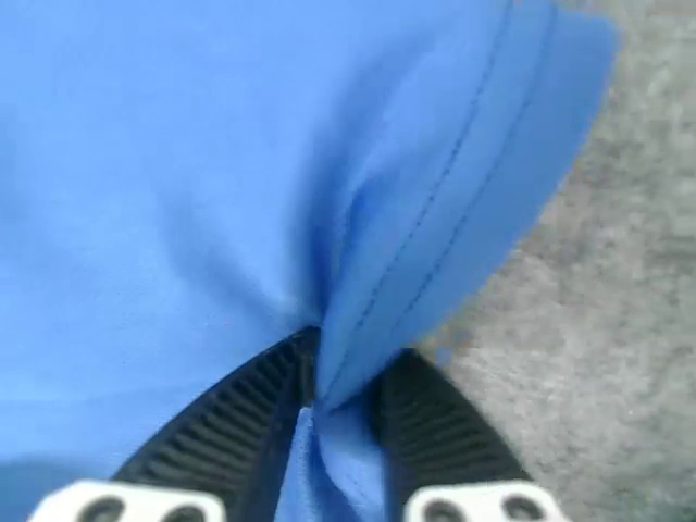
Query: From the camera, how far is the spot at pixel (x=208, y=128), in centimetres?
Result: About 11.7 cm.
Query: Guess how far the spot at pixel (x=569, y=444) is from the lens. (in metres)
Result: About 0.133 m.
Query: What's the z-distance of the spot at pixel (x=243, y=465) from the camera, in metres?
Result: About 0.085 m.
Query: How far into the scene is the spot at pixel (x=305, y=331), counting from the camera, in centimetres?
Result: About 12.7 cm.
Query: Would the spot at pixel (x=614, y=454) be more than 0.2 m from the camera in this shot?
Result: No.
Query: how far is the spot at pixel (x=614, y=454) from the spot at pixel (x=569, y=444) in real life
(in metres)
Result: About 0.013 m.
